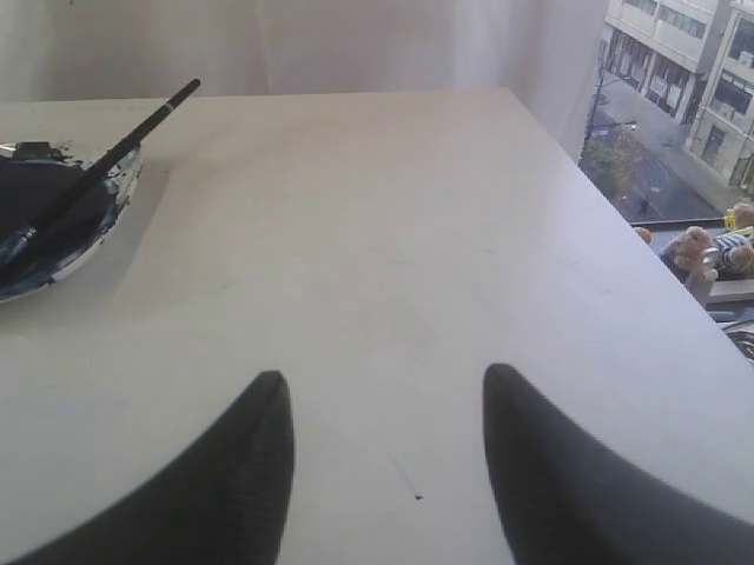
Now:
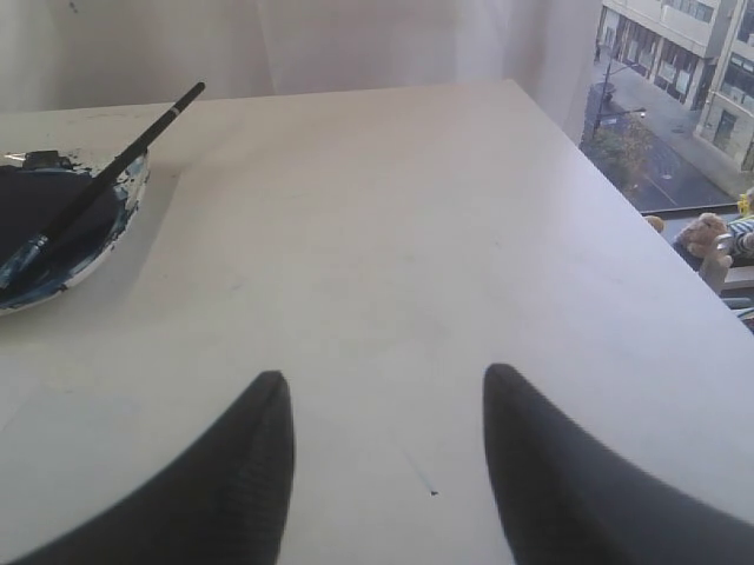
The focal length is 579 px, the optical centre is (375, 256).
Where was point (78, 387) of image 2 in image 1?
[63, 382]
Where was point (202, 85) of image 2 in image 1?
[197, 82]
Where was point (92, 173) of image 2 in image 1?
[83, 166]
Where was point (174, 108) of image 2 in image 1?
[169, 104]
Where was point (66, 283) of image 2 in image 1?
[54, 276]
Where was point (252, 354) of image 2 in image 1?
[241, 354]
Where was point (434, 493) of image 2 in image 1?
[418, 498]
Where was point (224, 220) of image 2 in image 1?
[216, 218]
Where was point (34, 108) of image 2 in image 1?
[26, 99]
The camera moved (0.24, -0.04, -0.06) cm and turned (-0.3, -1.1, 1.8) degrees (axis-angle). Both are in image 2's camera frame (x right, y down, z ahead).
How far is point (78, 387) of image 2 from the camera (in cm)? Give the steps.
In image 1: (63, 382)
Lens distortion: small
With the camera's turn undone = (63, 382) rotated by (0.3, 1.1, -1.8) degrees = (82, 387)
Disparity in x = 82 − 78 = 4 px, too small to triangulate
Depth ≈ 33.0 cm
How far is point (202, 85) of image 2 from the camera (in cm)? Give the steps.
In image 1: (197, 82)
Lens distortion: small
With the camera's turn undone = (197, 82) rotated by (0.3, 1.1, -1.8) degrees = (203, 85)
Disparity in x = 203 − 202 = 1 px, too small to triangulate
Depth ≈ 59.8 cm
